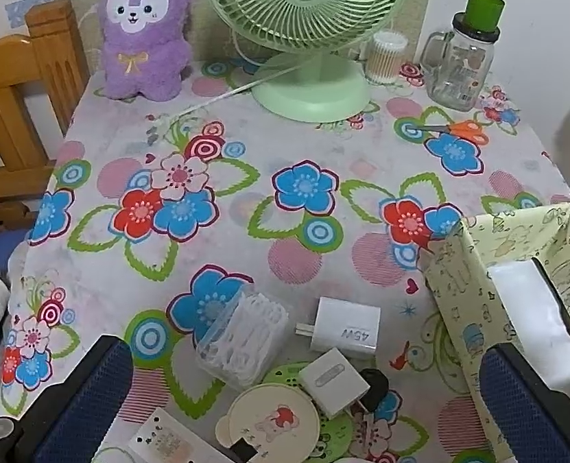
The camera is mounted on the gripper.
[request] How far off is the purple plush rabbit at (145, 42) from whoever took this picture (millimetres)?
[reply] Roughly 503 millimetres.
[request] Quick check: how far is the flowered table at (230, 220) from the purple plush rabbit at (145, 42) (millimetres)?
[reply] That's roughly 278 millimetres.
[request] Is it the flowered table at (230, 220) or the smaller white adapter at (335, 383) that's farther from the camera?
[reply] I'd go with the flowered table.
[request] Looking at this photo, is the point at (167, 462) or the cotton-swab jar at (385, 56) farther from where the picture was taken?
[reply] The more distant is the cotton-swab jar at (385, 56).
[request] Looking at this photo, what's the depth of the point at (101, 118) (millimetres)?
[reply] It's about 551 millimetres away.
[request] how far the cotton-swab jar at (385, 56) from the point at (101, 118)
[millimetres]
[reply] Just about 431 millimetres.
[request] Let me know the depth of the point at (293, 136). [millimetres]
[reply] Approximately 540 millimetres.
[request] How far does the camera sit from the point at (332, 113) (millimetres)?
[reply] 559 millimetres.
